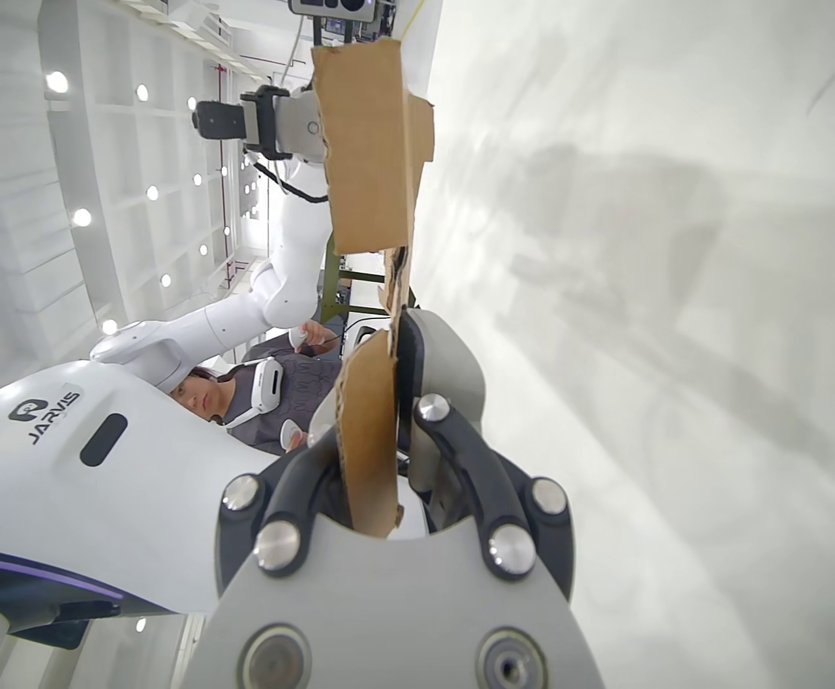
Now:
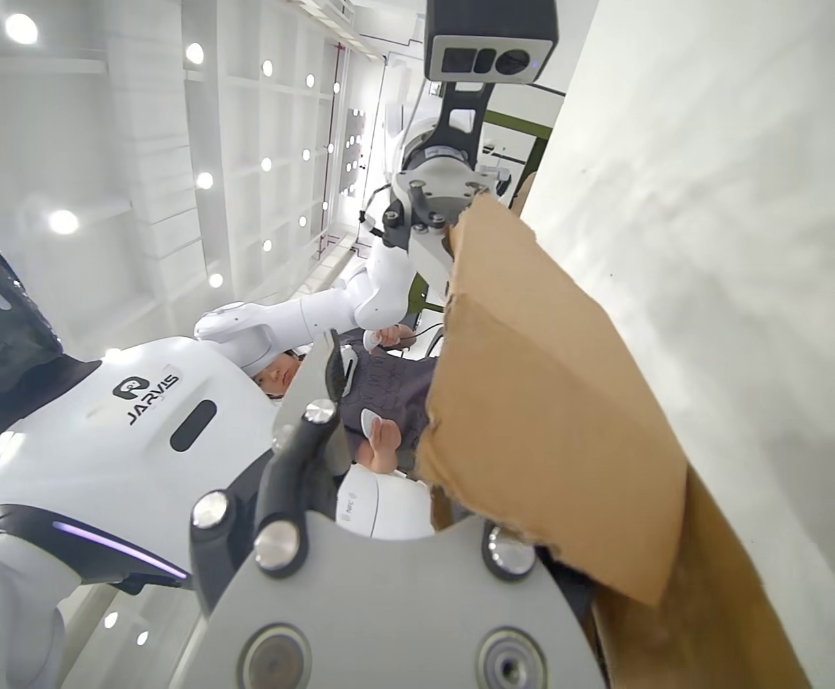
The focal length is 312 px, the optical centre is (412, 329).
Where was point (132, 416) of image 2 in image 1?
[34, 436]
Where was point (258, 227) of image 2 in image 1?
[152, 261]
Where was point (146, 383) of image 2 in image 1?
[44, 404]
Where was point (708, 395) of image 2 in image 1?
[537, 292]
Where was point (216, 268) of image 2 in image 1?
[108, 313]
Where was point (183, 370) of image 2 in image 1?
[83, 386]
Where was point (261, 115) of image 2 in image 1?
[141, 141]
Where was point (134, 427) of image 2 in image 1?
[37, 446]
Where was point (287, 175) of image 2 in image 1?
[178, 203]
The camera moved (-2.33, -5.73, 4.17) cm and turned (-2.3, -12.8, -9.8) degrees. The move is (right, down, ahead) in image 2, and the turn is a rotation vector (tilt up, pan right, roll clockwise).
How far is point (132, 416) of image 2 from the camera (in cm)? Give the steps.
In image 1: (34, 436)
Lens distortion: too large to triangulate
Estimated depth ≈ 30.9 cm
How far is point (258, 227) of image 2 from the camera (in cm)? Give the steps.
In image 1: (152, 261)
Lens distortion: too large to triangulate
Estimated depth ≈ 549.7 cm
